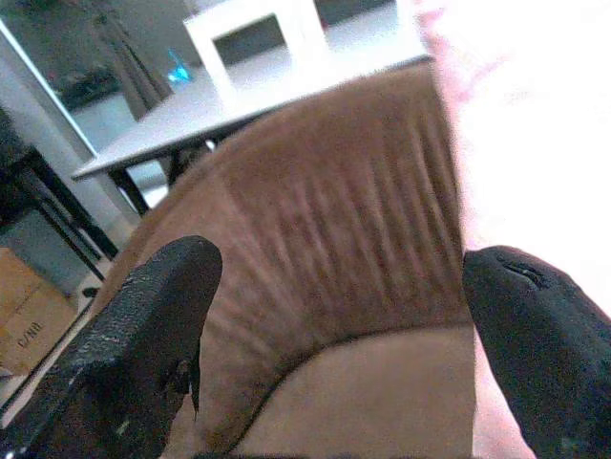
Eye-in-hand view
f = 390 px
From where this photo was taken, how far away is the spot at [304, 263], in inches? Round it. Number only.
24
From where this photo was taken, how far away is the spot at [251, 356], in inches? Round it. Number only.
24
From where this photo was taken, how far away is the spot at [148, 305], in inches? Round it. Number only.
3
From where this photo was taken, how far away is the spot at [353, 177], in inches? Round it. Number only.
22
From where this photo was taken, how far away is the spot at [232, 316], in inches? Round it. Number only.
23
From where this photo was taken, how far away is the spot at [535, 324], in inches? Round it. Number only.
3
